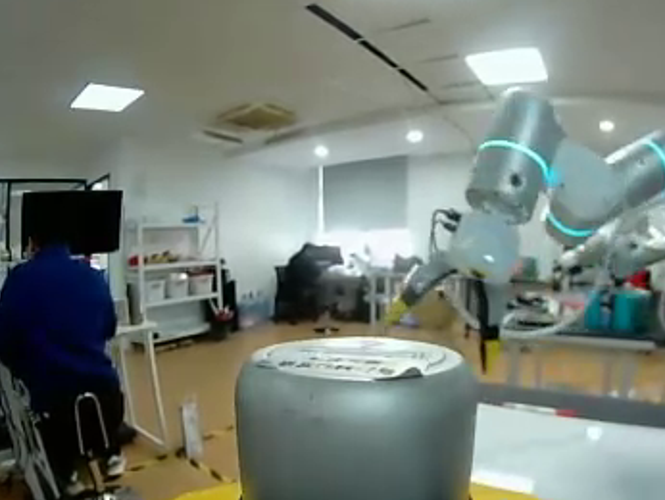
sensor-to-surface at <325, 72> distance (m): 3.32
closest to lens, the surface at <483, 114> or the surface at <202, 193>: surface at <483, 114>
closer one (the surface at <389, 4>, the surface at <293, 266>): surface at <389, 4>
